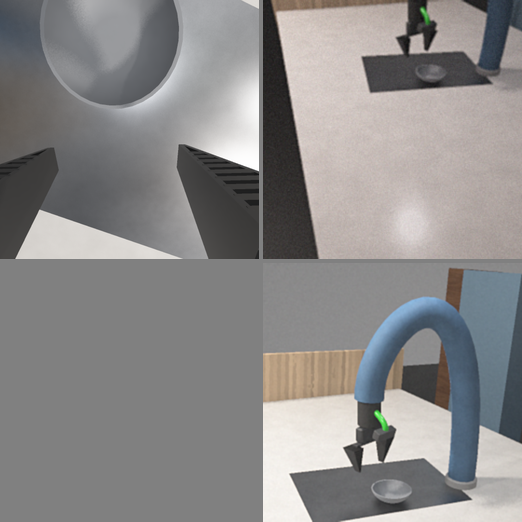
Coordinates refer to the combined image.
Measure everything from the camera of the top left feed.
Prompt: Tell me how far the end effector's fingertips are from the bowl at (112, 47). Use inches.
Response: 3.8 inches

